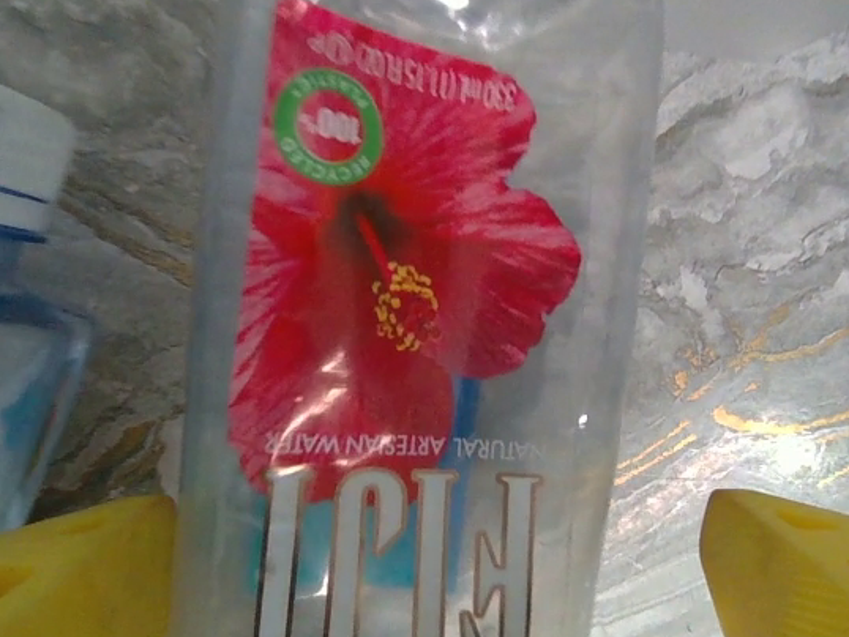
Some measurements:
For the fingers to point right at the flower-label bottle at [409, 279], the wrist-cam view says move up.
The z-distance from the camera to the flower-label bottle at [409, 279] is 3 inches.
